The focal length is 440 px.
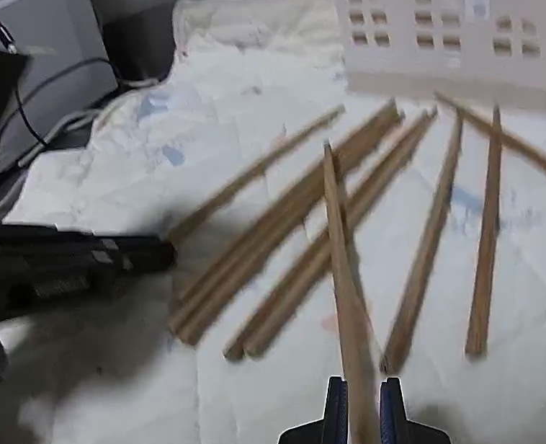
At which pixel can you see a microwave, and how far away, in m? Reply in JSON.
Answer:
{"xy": [52, 23], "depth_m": 0.532}

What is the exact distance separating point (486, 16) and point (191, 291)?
10.85 inches

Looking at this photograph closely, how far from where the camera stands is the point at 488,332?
15.4 cm

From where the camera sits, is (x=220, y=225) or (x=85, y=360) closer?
(x=85, y=360)

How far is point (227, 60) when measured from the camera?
0.528 m

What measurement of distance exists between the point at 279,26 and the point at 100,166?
0.250m

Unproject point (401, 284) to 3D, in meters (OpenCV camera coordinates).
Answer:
(0.056, 0.027, 0.188)

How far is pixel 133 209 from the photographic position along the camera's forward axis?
31.4 centimetres

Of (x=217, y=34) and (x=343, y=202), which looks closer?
(x=343, y=202)

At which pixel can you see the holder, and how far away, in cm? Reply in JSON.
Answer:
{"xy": [446, 19], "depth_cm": 29.7}

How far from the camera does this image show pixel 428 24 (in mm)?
308

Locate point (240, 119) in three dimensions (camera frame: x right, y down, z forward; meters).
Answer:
(-0.031, -0.094, 0.401)

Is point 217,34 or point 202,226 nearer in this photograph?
point 202,226

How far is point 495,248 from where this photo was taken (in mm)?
190

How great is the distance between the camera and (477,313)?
160 millimetres

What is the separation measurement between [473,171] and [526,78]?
0.115 metres

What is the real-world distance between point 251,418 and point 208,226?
5.40 inches

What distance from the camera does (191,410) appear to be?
0.532 feet

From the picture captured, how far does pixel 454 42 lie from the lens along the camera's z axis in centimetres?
30.4
